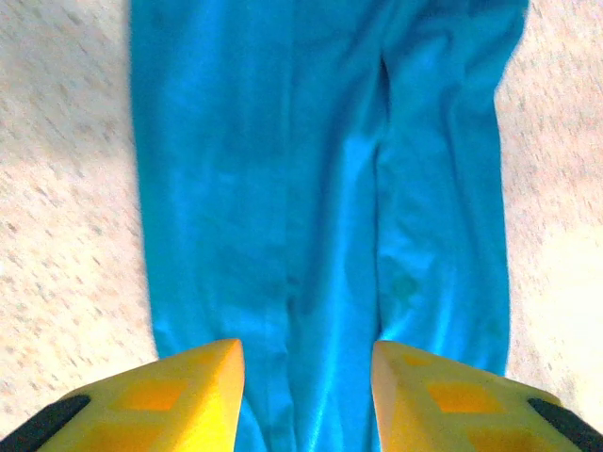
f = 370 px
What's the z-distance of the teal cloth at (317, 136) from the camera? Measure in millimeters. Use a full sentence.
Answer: The image puts the teal cloth at a depth of 214 millimetres.
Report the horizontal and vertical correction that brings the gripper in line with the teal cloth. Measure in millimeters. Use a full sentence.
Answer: You point straight at the teal cloth after moving 5 millimetres right and 22 millimetres up.
